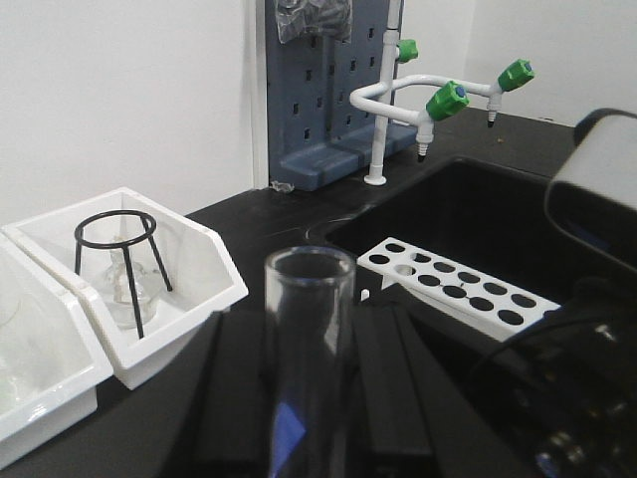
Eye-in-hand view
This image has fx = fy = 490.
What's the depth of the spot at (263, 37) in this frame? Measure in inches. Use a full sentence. The spot at (263, 37) sits 31.4 inches from the camera.
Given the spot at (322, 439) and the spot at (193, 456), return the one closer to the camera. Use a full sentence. From the camera's viewpoint, the closer of the spot at (322, 439) and the spot at (193, 456) is the spot at (193, 456).
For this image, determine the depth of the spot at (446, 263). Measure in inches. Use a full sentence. From the viewpoint of this photo, the spot at (446, 263) is 21.1 inches away.
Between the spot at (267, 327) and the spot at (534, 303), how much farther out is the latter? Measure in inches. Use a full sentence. With the spot at (267, 327) set to zero depth, the spot at (534, 303) sits at 14.7 inches.
